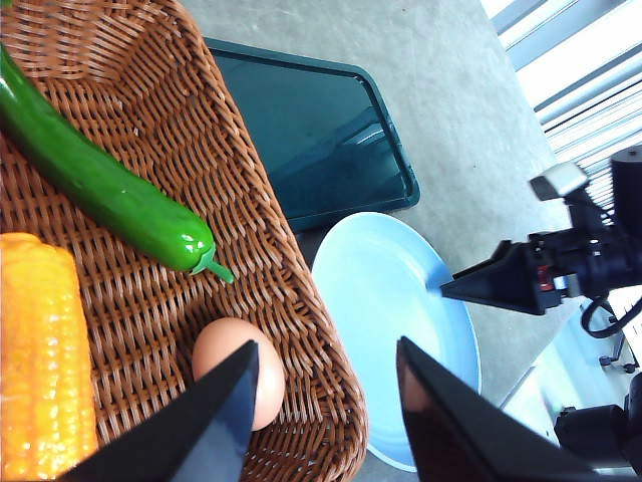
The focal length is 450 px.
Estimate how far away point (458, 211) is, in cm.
55.7
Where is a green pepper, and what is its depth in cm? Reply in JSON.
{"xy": [123, 203], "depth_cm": 23.0}
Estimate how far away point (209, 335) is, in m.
0.24
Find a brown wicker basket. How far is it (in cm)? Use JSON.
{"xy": [125, 67], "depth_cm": 28.0}
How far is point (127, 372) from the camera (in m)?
0.23
